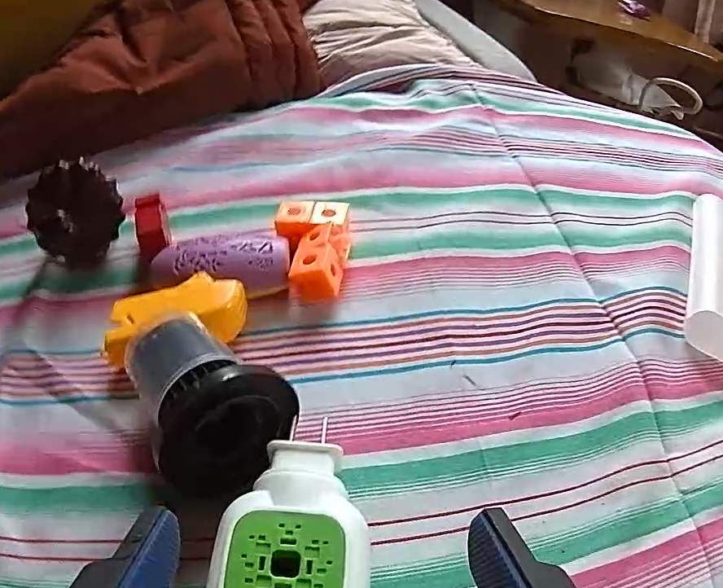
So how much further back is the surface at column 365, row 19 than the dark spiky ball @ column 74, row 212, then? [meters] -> Approximately 0.265 meters
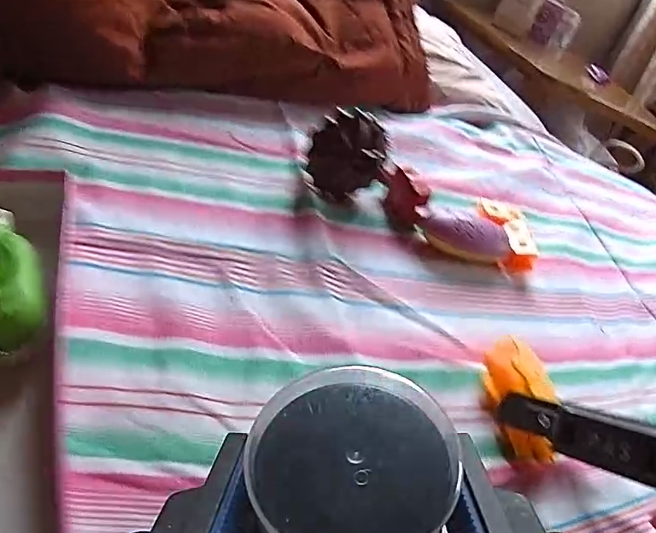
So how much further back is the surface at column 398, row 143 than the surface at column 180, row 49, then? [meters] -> Approximately 0.082 meters
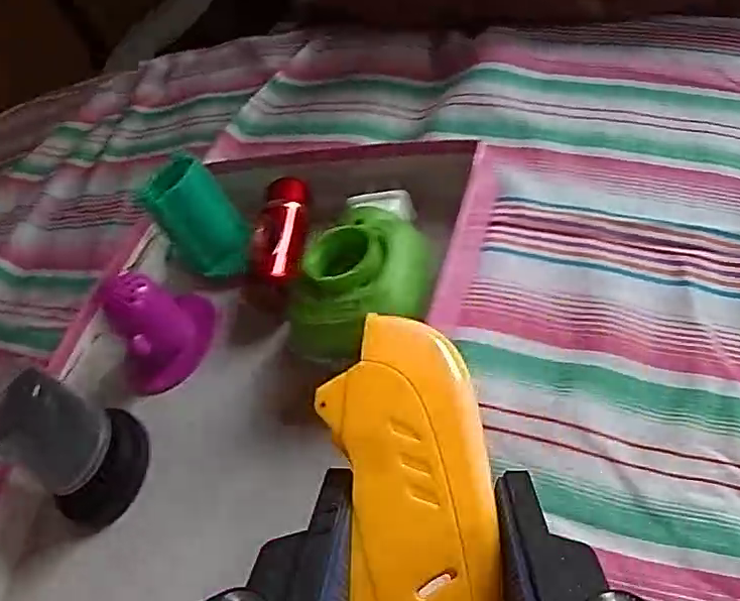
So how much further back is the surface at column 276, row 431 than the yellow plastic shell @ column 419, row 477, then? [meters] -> Approximately 0.130 meters
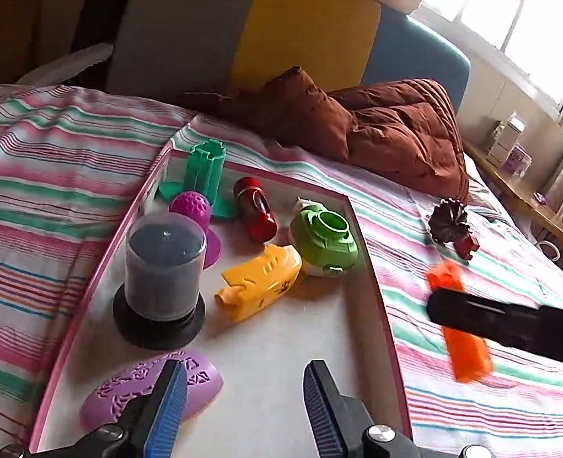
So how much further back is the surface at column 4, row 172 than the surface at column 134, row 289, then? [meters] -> Approximately 0.099 meters
